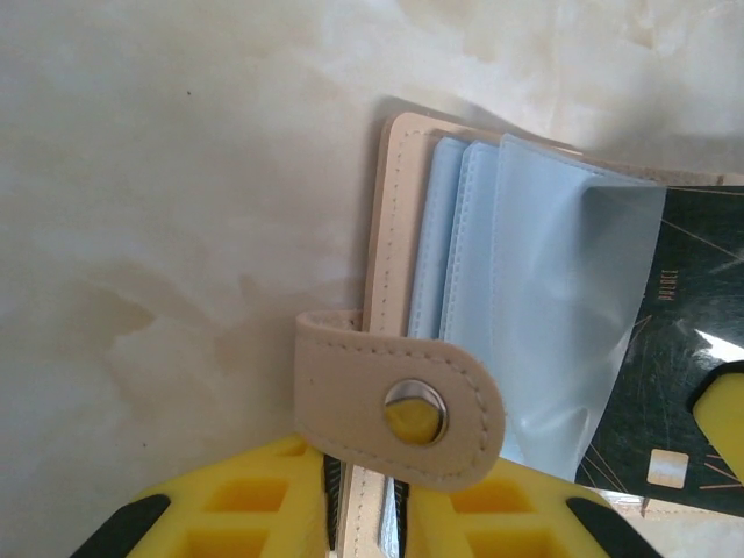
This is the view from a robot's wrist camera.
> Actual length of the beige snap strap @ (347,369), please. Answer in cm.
Estimated 3.5 centimeters.
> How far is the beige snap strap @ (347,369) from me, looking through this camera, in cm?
The beige snap strap @ (347,369) sits about 7.0 centimeters away.
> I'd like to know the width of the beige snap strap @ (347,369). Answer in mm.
About 21 millimeters across.
